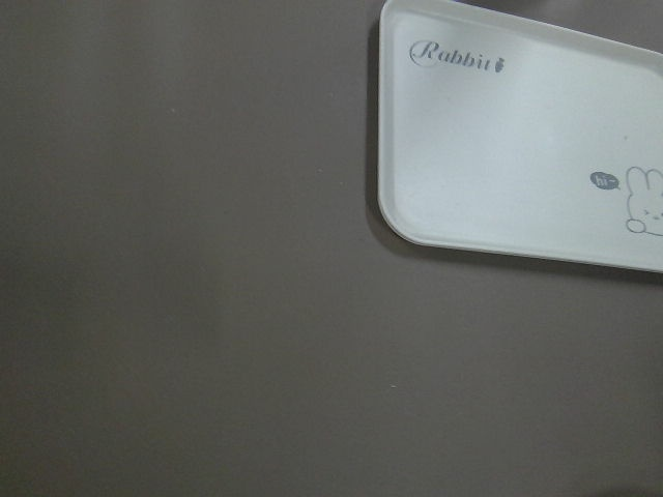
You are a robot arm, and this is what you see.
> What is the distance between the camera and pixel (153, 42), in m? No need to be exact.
0.35 m
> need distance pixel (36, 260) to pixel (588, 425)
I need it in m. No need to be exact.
0.38 m
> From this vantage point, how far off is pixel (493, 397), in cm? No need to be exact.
33 cm
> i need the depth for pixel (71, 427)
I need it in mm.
268 mm
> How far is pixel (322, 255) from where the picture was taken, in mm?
331 mm
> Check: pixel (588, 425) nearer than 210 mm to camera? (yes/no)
no
